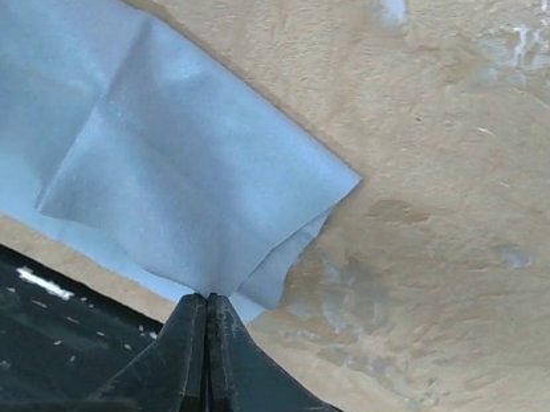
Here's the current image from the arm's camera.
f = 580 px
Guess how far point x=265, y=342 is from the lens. Around 17.3 centimetres.
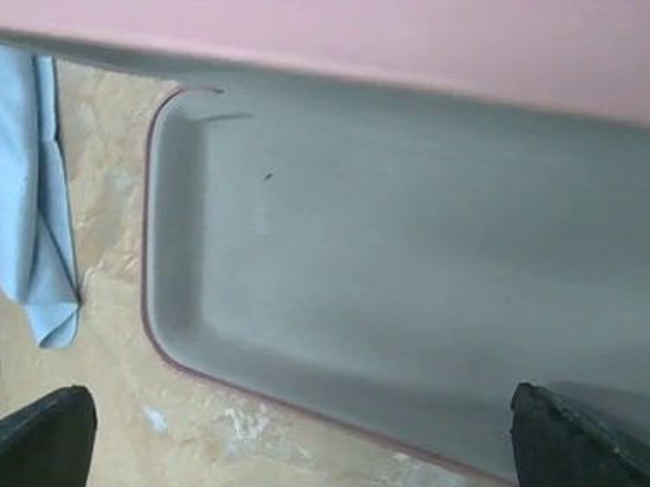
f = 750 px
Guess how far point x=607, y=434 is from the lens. Around 11.5 centimetres.
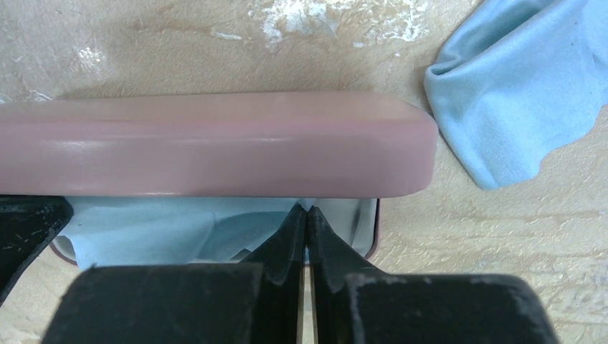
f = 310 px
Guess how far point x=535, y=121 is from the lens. Around 12.9 centimetres.
